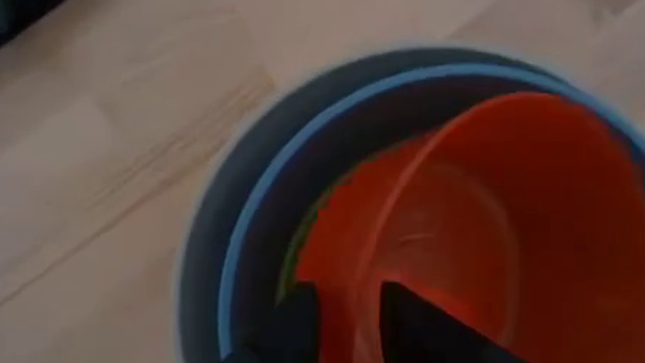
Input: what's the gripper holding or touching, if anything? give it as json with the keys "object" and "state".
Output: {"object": "red-orange bowl or cup", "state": "at the gripper's fingers, but it's unclear if it's gripped"}
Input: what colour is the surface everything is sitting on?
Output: it's a light tan wood colour.
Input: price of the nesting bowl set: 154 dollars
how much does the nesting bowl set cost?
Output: 154 dollars
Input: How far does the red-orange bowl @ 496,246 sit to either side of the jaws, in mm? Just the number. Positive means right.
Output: +53
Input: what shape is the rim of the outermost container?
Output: its rim is round.
